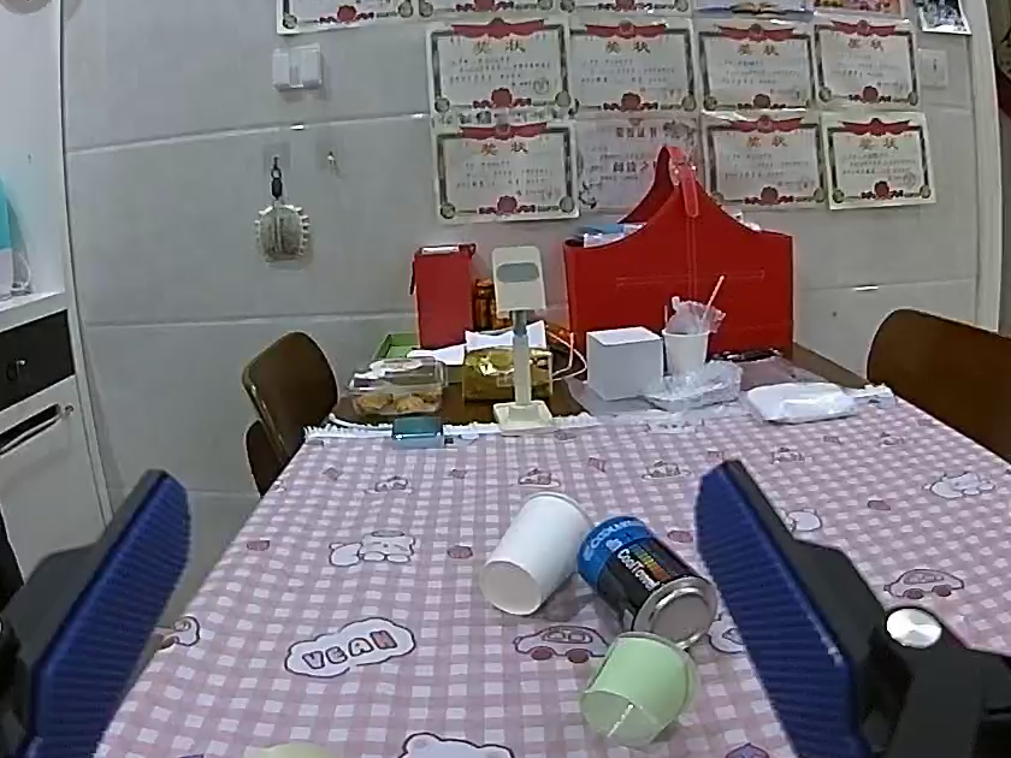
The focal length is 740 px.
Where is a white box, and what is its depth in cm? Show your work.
Position in the image: (624, 361)
Endpoints: (587, 366), (662, 360)
Apparent size = √((662 - 587)² + (366 - 360)²) = 75 px
Physical size ≈ 11.2 cm
Distance = focal length · physical size / apparent size = 740 · 11.2 / 75 = 110.5 cm
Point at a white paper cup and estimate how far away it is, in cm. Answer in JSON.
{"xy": [530, 562], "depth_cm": 52.0}
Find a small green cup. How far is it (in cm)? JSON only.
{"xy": [637, 697], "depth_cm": 35.8}
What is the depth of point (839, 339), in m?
1.448
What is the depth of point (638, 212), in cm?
141.6
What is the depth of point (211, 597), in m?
0.554
